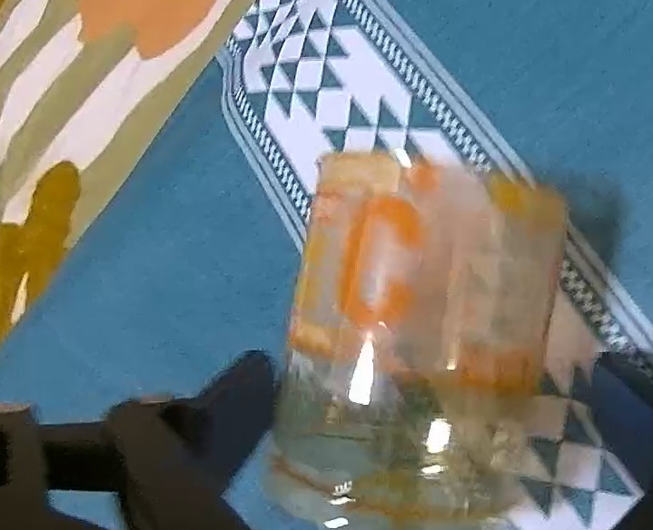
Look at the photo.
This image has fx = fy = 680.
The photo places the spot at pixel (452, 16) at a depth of 18.8 cm.
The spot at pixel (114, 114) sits 59.5 cm from the camera.
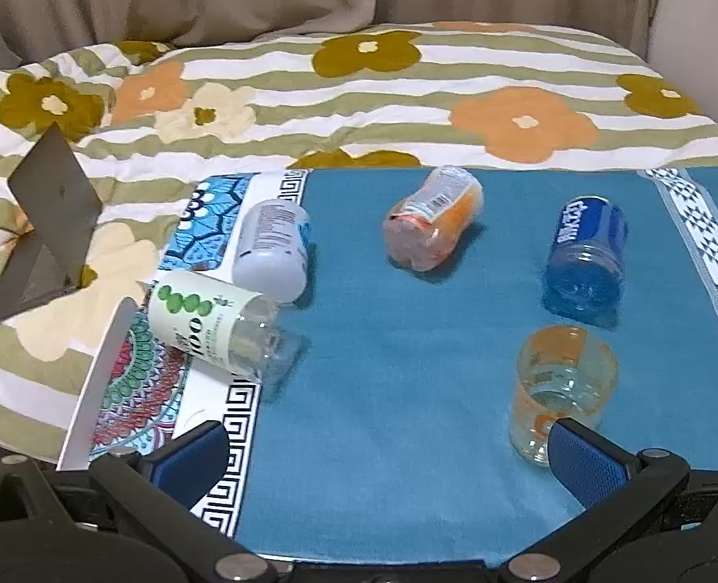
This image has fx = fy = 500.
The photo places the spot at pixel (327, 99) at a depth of 102.3 cm.
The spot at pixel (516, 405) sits 28.5 cm from the camera.
